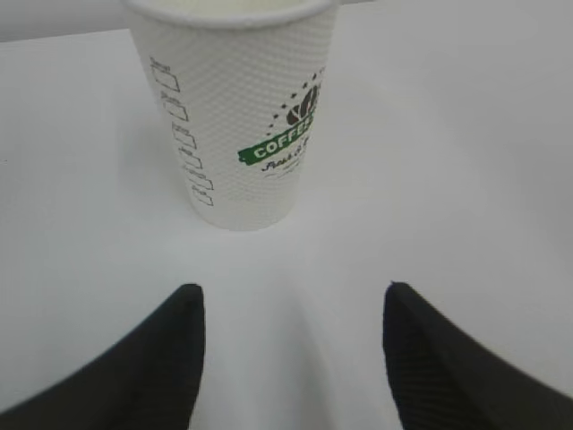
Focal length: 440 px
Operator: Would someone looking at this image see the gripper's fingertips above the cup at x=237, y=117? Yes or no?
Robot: No
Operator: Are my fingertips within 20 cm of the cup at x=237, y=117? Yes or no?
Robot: Yes
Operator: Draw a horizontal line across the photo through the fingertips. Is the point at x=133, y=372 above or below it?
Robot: Below
